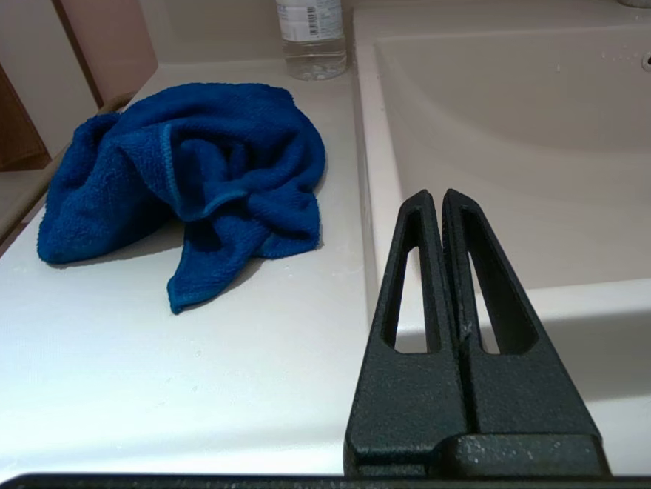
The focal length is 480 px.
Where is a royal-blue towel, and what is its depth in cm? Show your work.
Pixel: (191, 177)
Edge pixels: (37, 254), (322, 140)
Size in the image = sqrt((322 - 37)**2 + (254 - 140)**2) = 307 px
Physical size ~ 17.6 cm
Distance = focal length * physical size / size in the image = 480 * 17.6 / 307 = 27.5 cm
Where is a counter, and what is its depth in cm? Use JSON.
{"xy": [106, 370], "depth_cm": 21.1}
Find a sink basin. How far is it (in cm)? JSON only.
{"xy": [550, 127], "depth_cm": 47.3}
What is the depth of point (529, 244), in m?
0.363
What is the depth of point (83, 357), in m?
0.217
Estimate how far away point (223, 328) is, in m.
0.227
